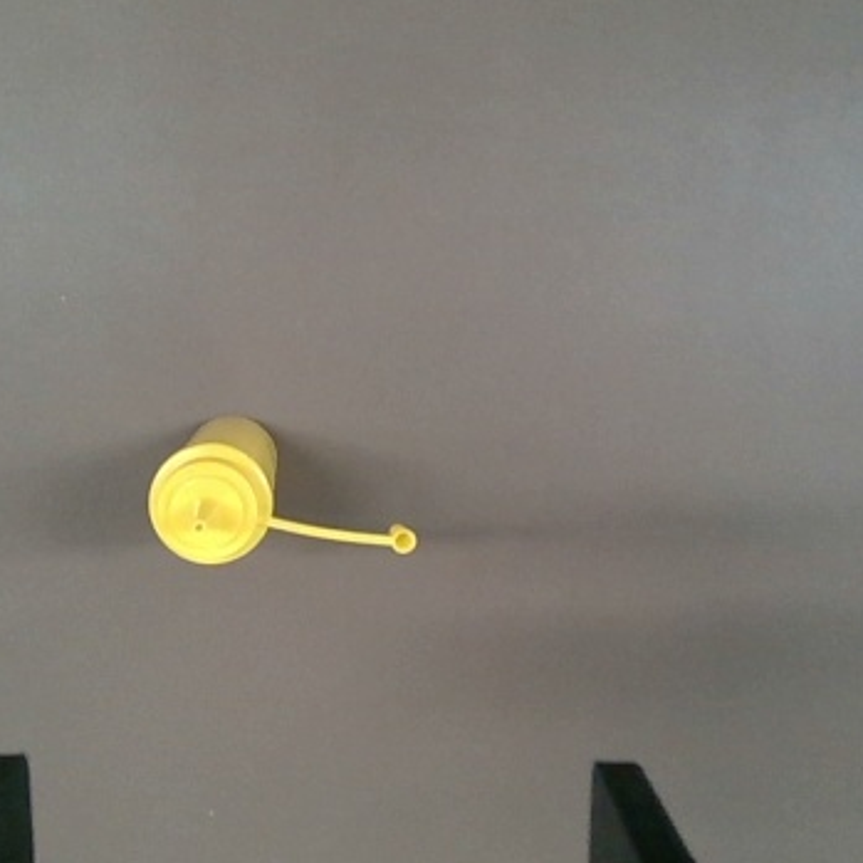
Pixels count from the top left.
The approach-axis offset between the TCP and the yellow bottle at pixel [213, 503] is 20cm.
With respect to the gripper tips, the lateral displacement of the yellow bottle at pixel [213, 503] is 5cm to the left.
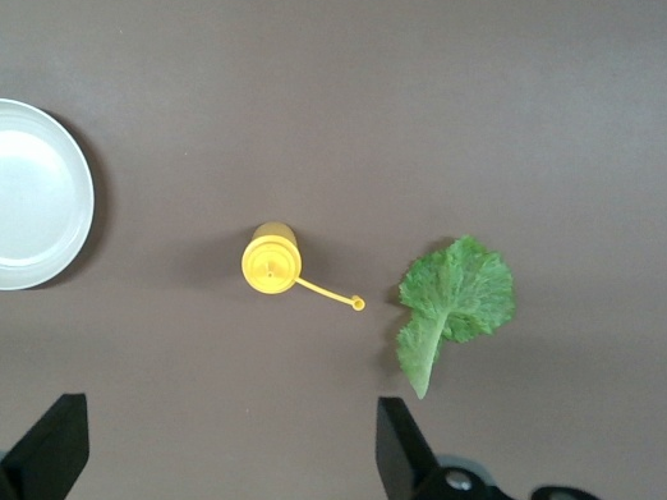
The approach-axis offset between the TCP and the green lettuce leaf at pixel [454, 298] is 34cm.
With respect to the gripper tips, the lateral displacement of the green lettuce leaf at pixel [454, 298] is 21cm to the right.
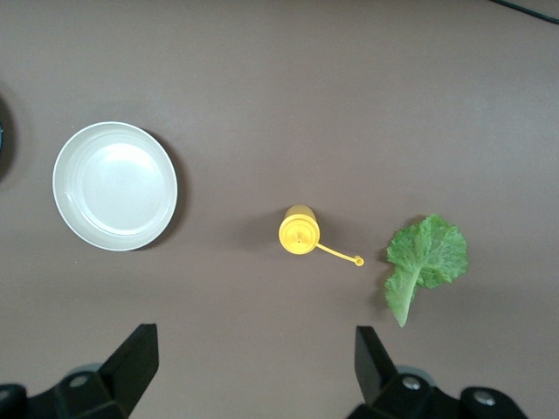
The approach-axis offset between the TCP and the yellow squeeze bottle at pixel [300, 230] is 22cm.
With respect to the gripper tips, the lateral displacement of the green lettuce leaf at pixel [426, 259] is 23cm to the right.
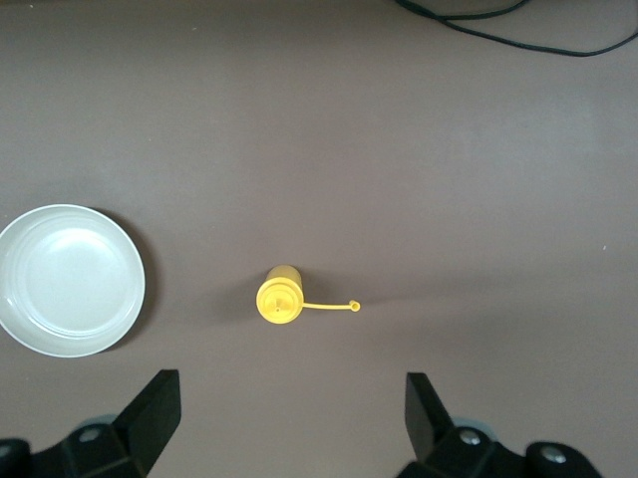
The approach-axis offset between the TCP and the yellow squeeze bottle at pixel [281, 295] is 21cm.
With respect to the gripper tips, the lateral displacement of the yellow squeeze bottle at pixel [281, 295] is 3cm to the left.
